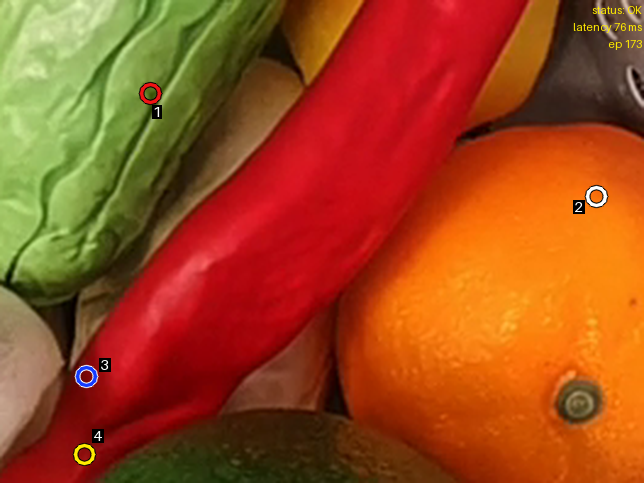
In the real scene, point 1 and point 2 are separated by 7cm, point to point.
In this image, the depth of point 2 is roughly 12cm.
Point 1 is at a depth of 11cm.
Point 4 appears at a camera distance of 12cm.
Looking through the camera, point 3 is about 12cm away.
